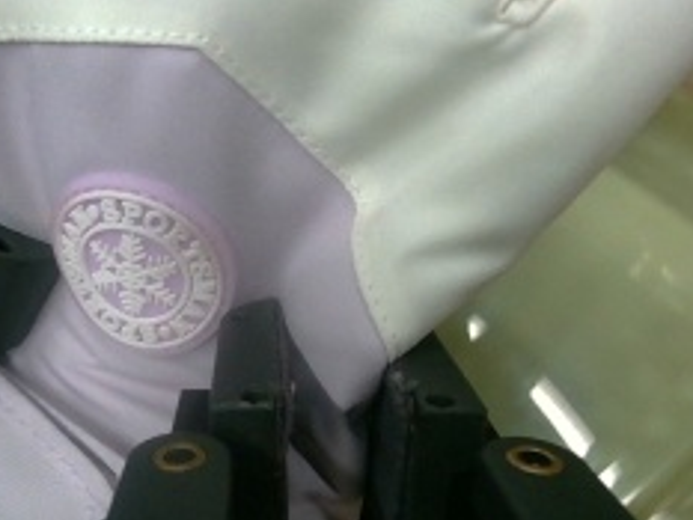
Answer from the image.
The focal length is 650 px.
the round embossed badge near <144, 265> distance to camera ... 84 millimeters.
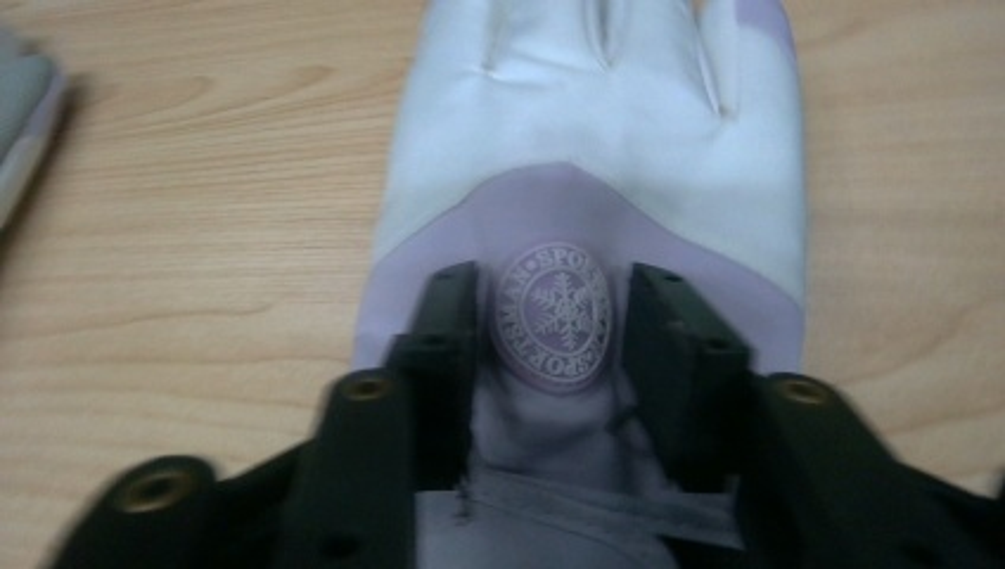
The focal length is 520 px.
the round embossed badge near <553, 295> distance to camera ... 96 millimeters.
